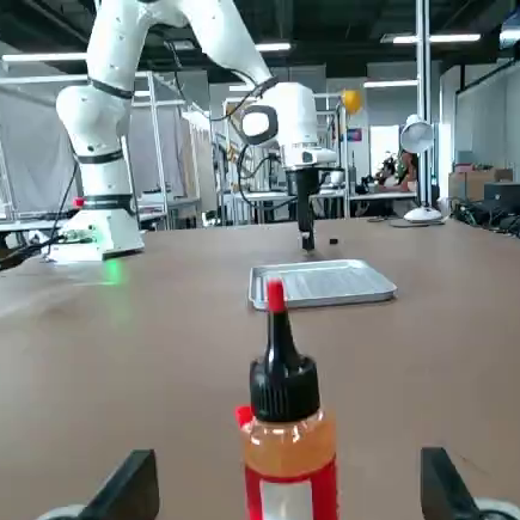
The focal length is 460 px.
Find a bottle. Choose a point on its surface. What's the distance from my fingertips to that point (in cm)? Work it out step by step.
Where the fingertips would meet: pixel (293, 451), depth: about 15.6 cm
Bottle: pixel (288, 435), depth: about 14.4 cm
Forward = object depth - fingertip depth = 14.4 - 15.6 = -1.2 cm
Right of the fingertips: about -0.1 cm
Down from the fingertips: about -0.9 cm
Straight-line distance = sqrt(forward^2 + right^2 + down^2) = sqrt((-1.2)^2 + (-0.1)^2 + (-0.9)^2) = 1.5 cm
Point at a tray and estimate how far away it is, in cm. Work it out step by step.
Position in the image: (342, 281)
Edges: (249, 289), (385, 278)
Apparent size = sqrt((385 - 249)^2 + (289 - 278)^2) = 136 px
Real size: about 20.0 cm
Distance from the camera = focal length * real size / apparent size = 460 * 20.0 / 136 = 67.6 cm
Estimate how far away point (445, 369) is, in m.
0.388
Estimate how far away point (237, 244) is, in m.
1.261
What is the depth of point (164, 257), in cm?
108.2
